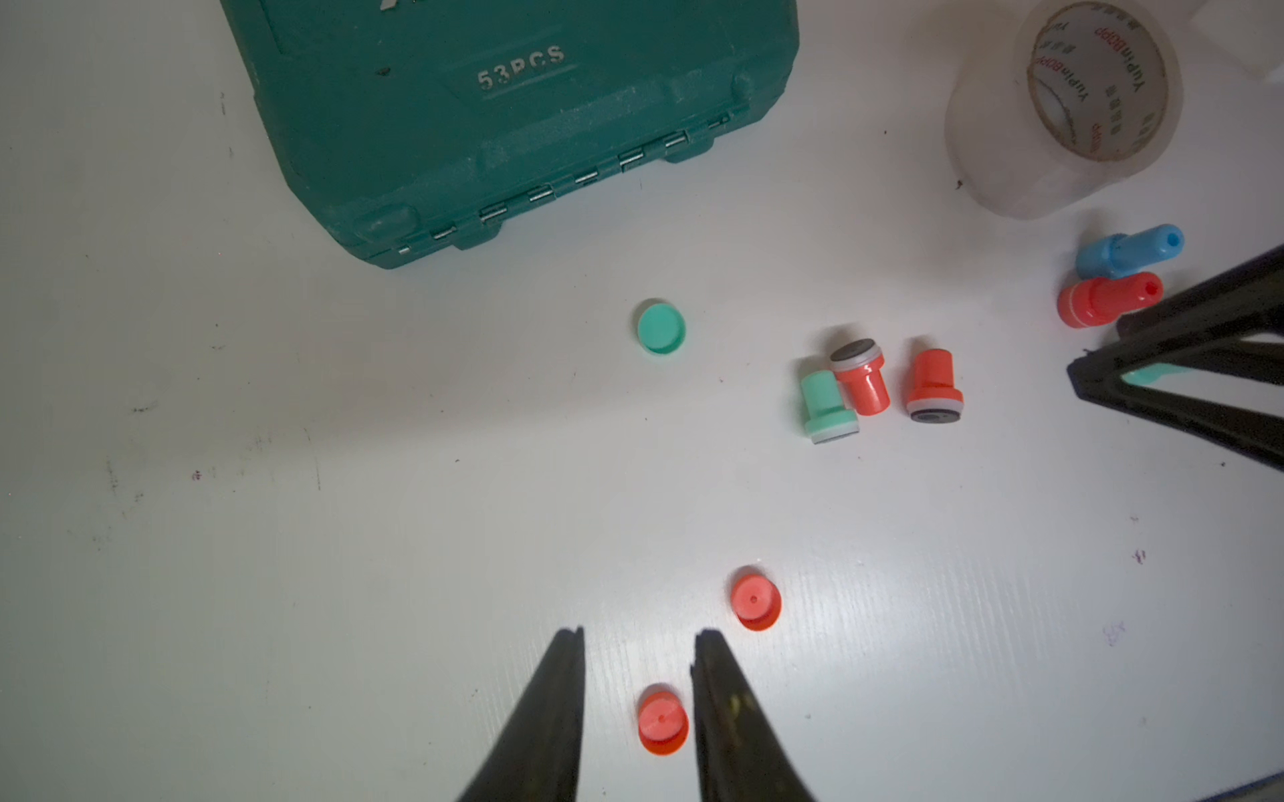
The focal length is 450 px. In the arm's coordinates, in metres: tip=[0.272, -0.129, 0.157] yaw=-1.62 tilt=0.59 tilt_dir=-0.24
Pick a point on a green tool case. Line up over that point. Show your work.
Green tool case: pixel (443, 112)
Spot straight below the gripper: (606, 532)
Offset right in the picture ≈ -0.073 m
Offset up in the picture ≈ 0.177 m
Picture right, in the arm's axes = (cos(yaw), sin(yaw)) = (cos(-1.62), sin(-1.62)) = (-0.049, -0.999)
Picture up, in the arm's axes = (-sin(yaw), cos(yaw)) = (0.999, -0.049)
Move = offset right · picture right + offset up · picture up = -0.073 · (-0.049, -0.999) + 0.177 · (0.999, -0.049) = (0.180, 0.064) m
New position = tip + move = (0.272, -0.129) + (0.180, 0.064) = (0.452, -0.065) m
Length of the move = √(0.180² + 0.064²) = 0.191 m
Lined up to begin with (within 0.02 m)? 0.191 ≥ 0.02, so no
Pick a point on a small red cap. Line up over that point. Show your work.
Small red cap: pixel (662, 716)
Spot straight below the gripper: (606, 532)
Offset right in the picture ≈ 0.029 m
Offset up in the picture ≈ -0.090 m
Picture right, in the arm's axes = (cos(yaw), sin(yaw)) = (cos(-1.62), sin(-1.62)) = (-0.049, -0.999)
Picture up, in the arm's axes = (-sin(yaw), cos(yaw)) = (0.999, -0.049)
Move = offset right · picture right + offset up · picture up = 0.029 · (-0.049, -0.999) + (-0.090) · (0.999, -0.049) = (-0.091, -0.025) m
New position = tip + move = (0.272, -0.129) + (-0.091, -0.025) = (0.181, -0.154) m
Length of the move = √((-0.091)² + (-0.025)²) = 0.094 m
Lined up to begin with (within 0.02 m)? 0.094 ≥ 0.02, so no
